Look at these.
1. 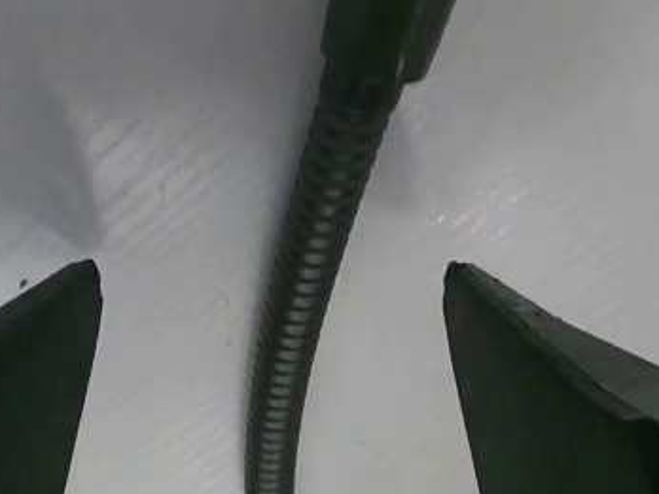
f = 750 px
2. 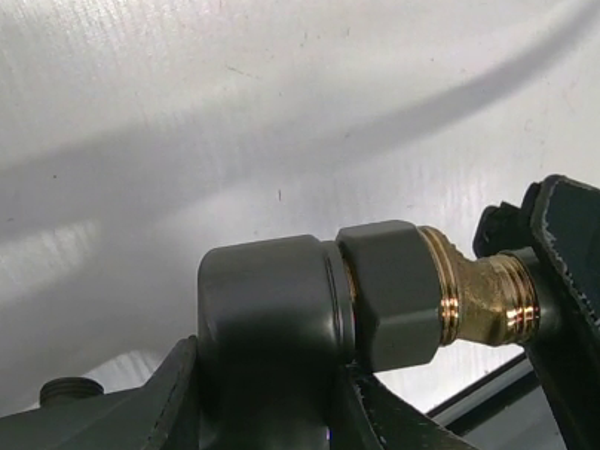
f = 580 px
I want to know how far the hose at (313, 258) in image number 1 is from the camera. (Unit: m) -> 0.154 m
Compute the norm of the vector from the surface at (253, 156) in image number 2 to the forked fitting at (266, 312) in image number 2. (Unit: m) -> 0.092 m
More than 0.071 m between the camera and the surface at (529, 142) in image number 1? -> yes
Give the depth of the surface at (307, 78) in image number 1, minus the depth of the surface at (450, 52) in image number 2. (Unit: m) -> -0.077 m
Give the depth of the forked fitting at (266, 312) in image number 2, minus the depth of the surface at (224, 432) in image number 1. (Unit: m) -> -0.092 m
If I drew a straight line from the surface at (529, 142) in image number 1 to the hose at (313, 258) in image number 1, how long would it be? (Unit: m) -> 0.053 m
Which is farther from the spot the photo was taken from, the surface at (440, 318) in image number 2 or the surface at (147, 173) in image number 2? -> the surface at (147, 173) in image number 2
